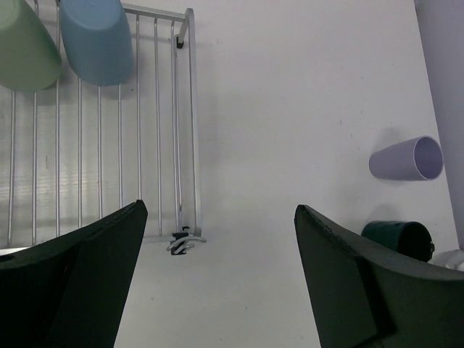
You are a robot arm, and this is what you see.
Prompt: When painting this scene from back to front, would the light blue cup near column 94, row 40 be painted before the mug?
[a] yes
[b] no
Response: b

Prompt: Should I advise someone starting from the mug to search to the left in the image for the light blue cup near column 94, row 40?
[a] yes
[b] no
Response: a

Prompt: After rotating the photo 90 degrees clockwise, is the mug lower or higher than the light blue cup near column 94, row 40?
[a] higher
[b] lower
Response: b

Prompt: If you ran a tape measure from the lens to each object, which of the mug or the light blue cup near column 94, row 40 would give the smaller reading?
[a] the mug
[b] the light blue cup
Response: b

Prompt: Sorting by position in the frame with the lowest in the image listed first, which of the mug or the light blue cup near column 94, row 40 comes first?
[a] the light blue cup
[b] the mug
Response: b

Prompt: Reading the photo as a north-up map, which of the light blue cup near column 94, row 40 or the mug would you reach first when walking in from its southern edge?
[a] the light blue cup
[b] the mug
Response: b

